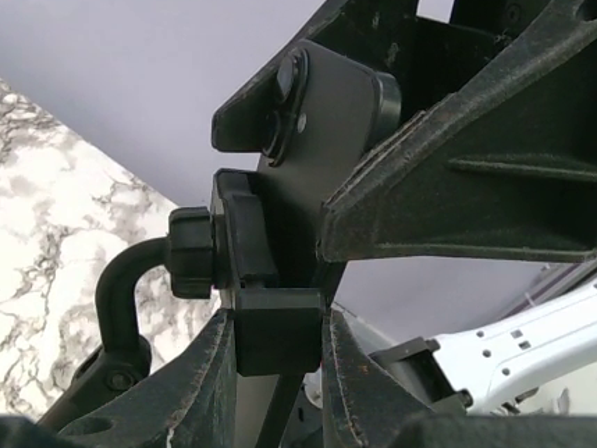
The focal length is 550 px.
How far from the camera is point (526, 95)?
0.429 feet

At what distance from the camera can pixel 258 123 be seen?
188 mm

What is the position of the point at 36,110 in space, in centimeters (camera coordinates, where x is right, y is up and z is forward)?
(-26.5, 11.4, 55.9)

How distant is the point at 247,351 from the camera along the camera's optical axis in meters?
0.140

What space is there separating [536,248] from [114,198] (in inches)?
18.58

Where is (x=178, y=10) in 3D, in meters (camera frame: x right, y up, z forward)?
(-0.120, 0.214, 0.558)

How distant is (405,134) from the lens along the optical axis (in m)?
0.128

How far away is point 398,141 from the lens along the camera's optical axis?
12.6cm

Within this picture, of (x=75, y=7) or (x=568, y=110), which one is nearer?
(x=568, y=110)

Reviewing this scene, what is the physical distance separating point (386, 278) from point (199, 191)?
0.274 m

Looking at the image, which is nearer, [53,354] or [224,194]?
[224,194]

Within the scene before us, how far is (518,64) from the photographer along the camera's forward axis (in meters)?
0.123

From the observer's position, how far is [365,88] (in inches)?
5.19

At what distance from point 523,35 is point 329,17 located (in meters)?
0.078

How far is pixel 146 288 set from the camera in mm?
481

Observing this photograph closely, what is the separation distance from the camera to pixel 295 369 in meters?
0.144

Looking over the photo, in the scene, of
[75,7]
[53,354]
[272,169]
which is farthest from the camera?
[75,7]

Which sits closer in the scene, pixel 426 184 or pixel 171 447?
pixel 171 447

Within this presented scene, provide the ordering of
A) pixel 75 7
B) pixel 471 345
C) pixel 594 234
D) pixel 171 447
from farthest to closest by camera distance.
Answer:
1. pixel 75 7
2. pixel 471 345
3. pixel 594 234
4. pixel 171 447

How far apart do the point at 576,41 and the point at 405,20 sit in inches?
3.65

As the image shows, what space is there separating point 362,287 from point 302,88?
0.595 metres

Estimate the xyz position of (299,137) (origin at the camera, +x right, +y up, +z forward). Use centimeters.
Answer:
(0.0, 2.6, 16.5)

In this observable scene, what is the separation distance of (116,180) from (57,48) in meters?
0.148
